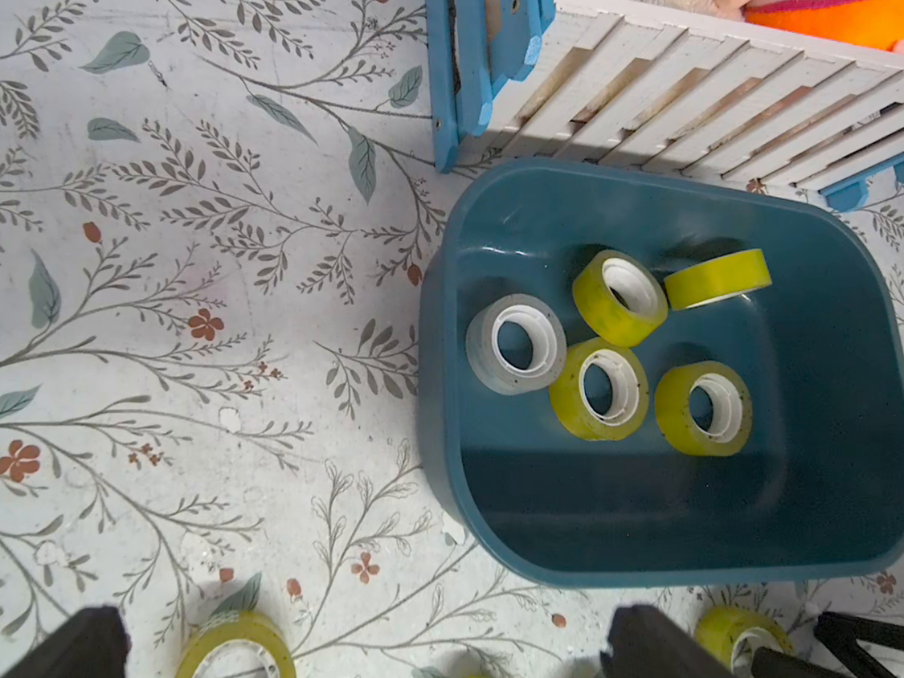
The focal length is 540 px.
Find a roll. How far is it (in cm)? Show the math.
Pixel: (517, 308)
Edge pixels: (505, 296), (525, 391)
Span in the image = √((525 - 505)² + (391 - 296)²) = 97 px
True span ≈ 4.6 cm
Distance = focal length × true span / span in the image = 540 × 4.6 / 97 = 25.6 cm
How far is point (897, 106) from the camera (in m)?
0.281
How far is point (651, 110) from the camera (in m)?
0.287
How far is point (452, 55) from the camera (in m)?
0.292
